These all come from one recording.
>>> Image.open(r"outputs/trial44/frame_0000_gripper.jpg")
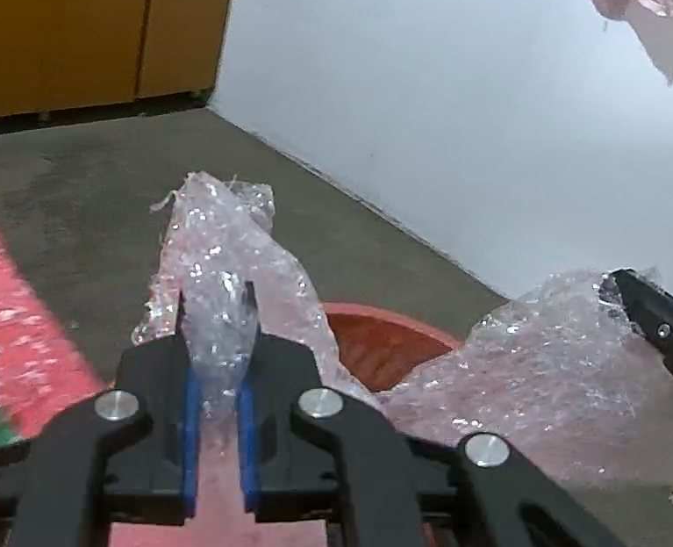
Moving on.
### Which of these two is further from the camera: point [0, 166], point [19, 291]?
point [0, 166]

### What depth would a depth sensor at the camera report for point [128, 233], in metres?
1.28

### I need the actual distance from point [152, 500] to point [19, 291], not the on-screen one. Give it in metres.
0.35

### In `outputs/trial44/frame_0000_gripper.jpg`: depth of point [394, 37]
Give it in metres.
1.45

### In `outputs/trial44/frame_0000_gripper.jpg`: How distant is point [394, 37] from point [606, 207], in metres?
0.77

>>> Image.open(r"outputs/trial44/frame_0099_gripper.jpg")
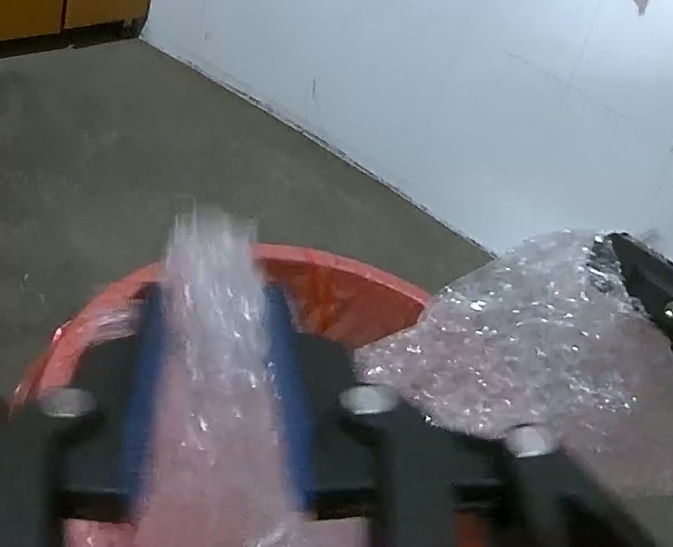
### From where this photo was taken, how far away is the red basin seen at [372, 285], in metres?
0.36

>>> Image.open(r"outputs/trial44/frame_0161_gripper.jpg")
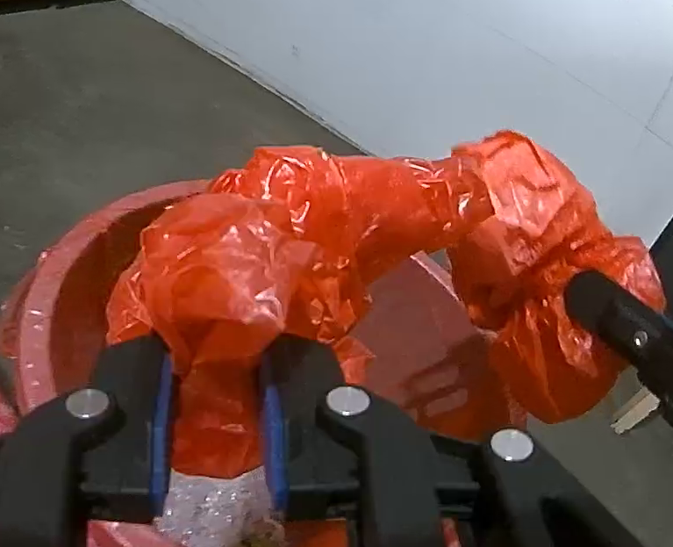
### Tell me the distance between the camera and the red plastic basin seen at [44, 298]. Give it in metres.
0.22

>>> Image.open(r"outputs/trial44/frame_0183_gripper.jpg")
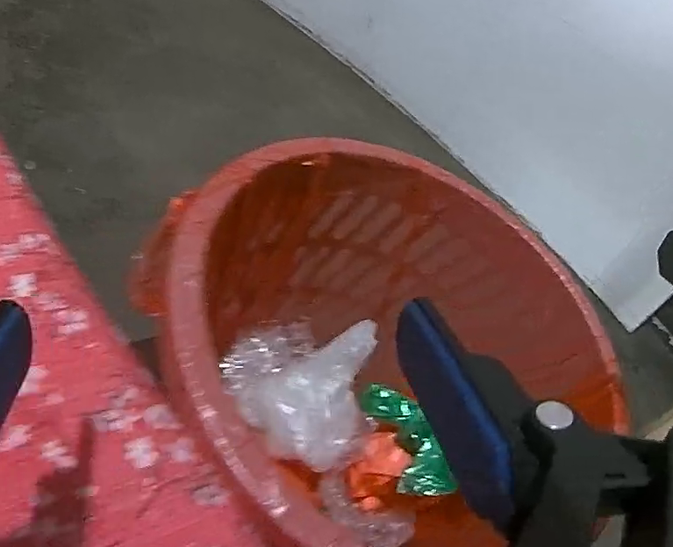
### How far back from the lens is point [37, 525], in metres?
0.13

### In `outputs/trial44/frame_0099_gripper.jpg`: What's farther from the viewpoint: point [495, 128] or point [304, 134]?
point [304, 134]

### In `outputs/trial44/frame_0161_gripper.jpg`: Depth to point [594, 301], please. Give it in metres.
0.18

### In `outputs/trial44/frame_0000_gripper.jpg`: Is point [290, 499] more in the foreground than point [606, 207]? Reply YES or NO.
YES

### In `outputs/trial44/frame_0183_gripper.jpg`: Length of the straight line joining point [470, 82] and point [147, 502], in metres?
1.35

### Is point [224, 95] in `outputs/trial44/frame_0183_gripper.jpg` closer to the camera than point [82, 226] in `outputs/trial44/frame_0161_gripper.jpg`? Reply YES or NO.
NO

